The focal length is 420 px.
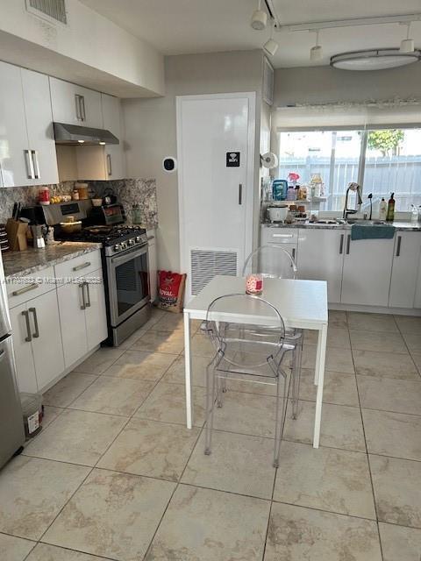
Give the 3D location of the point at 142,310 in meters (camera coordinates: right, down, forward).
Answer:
(-0.65, 0.29, 4.00)

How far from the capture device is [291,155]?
4.68 meters

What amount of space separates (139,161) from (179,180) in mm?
479

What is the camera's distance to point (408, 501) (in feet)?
6.24

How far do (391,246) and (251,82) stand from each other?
2034mm

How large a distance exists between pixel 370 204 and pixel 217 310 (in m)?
3.06

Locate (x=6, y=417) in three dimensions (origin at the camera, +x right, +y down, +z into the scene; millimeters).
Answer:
(-1004, 676, 2049)

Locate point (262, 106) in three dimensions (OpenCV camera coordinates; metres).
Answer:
(0.49, -1.63, 3.90)

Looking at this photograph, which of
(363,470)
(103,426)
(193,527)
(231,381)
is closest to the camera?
(193,527)

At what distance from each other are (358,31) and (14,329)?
10.8ft

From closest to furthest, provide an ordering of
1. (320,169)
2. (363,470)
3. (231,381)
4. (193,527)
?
(193,527), (363,470), (231,381), (320,169)

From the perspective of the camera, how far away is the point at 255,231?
414 centimetres

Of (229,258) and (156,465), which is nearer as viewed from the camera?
(156,465)

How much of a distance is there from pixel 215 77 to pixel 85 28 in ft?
4.74

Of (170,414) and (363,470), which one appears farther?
(170,414)

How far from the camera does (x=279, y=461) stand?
2158mm

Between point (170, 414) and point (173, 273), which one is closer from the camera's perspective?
point (170, 414)

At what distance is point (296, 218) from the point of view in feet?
14.9

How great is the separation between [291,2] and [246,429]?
8.79 ft

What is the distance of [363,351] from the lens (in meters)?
3.44

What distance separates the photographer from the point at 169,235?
4379mm

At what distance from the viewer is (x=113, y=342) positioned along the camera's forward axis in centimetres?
353

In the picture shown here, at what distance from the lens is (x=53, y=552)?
1675mm
